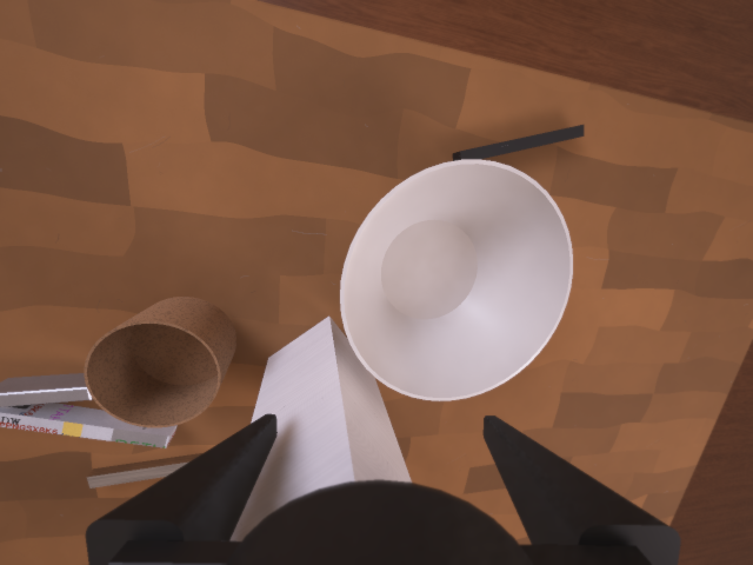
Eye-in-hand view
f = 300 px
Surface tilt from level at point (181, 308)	88°
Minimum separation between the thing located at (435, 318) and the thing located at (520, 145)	2.6 centimetres
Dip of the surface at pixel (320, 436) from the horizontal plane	90°
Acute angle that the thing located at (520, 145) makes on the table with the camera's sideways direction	12°
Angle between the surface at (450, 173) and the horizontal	68°
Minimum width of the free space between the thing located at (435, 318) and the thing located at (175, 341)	7.6 centimetres
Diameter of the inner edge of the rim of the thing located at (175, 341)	6.5 centimetres
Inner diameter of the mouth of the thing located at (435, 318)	14.4 centimetres
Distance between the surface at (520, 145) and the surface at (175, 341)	27.5 centimetres
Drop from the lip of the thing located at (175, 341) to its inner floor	3.9 centimetres
